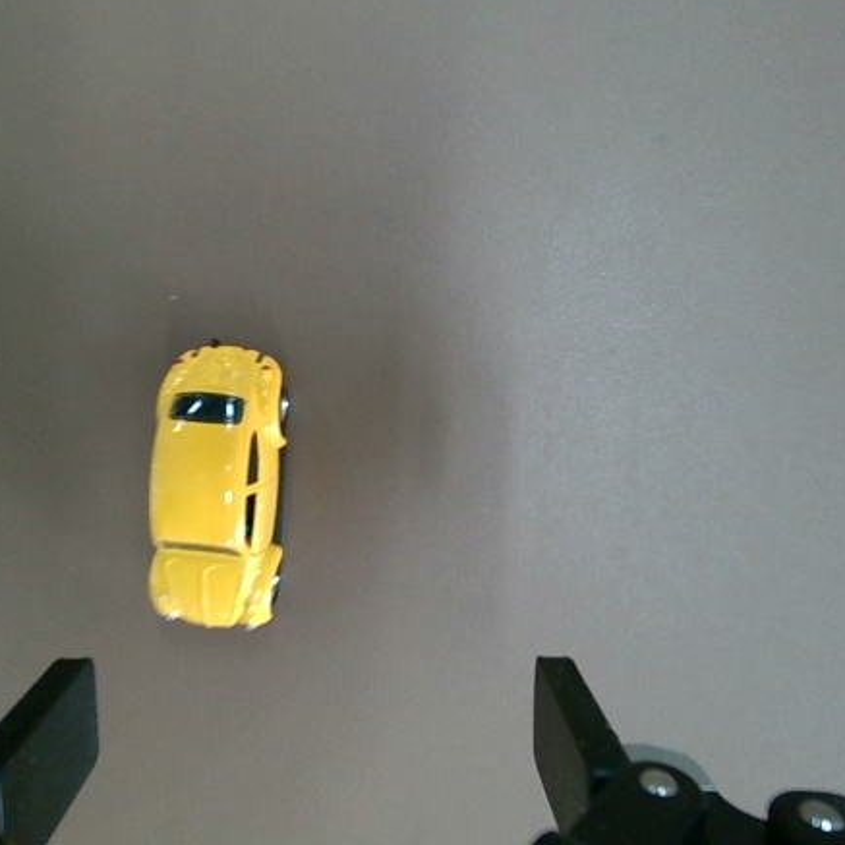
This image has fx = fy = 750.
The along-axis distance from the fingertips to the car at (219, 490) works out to 9 centimetres.
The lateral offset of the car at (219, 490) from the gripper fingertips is 4 centimetres left.
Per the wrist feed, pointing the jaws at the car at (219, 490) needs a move up.
